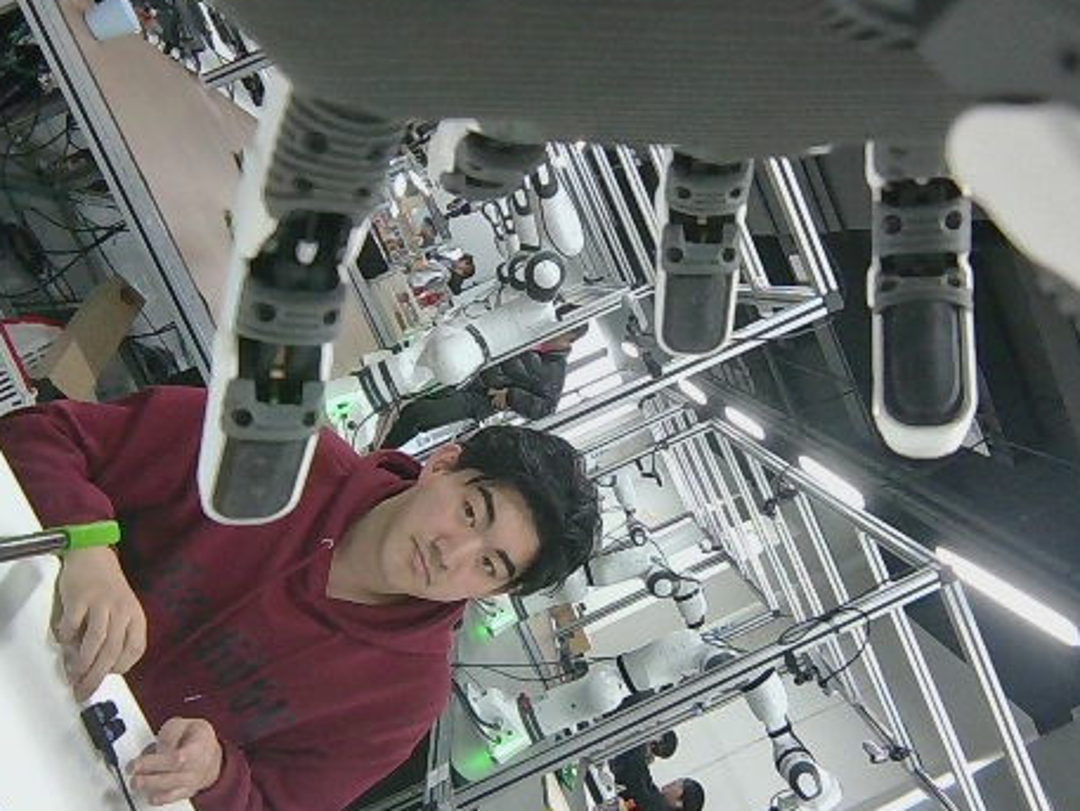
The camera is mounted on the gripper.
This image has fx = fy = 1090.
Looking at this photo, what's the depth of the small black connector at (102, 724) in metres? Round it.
The small black connector at (102, 724) is at a depth of 1.05 m.

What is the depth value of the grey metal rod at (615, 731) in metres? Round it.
The z-distance from the camera to the grey metal rod at (615, 731) is 2.34 m.

